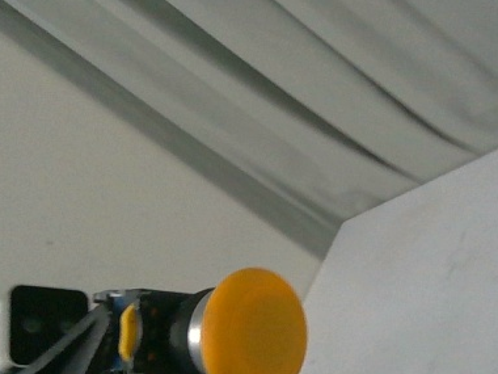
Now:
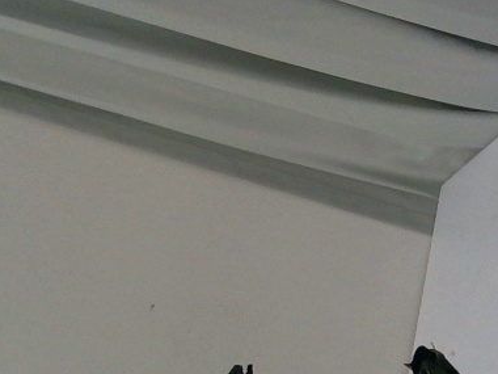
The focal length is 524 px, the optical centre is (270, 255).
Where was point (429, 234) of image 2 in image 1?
[320, 259]
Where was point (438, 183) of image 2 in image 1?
[341, 218]
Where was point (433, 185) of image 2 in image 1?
[336, 219]
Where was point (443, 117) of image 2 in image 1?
[365, 162]
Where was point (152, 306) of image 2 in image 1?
[52, 243]
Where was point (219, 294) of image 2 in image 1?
[120, 252]
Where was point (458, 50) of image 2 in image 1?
[394, 111]
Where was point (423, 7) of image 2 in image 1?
[381, 66]
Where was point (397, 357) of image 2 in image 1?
hidden
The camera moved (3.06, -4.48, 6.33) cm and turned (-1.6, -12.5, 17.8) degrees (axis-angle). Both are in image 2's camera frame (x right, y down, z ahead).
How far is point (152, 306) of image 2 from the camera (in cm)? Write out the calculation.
In image 1: (52, 243)
Lens distortion: small
With the camera's turn undone = (52, 243) rotated by (1.6, 12.5, -17.8) degrees = (179, 276)
Shift in y = 276 - 306 = -30 px
Pixels from centre = 276 - 255 = 21 px
Depth = (focal length * move down - pixels from centre * move ahead) / shift = (524 * (-4.48) - 21 * 6.33) / (-30) = (-2347.52 - 132.93) / (-30) = -2480.45 / (-30) = 82.7 cm
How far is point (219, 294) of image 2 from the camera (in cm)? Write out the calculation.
In image 1: (120, 252)
Lens distortion: small
With the camera's turn undone = (120, 252) rotated by (1.6, 12.5, -17.8) degrees = (240, 265)
Shift in y = 265 - 294 = -29 px
Pixels from centre = 265 - 255 = 10 px
Depth = (focal length * move down - pixels from centre * move ahead) / shift = (524 * (-4.48) - 10 * 6.33) / (-29) = (-2347.52 - 63.3) / (-29) = -2410.82 / (-29) = 83.1 cm
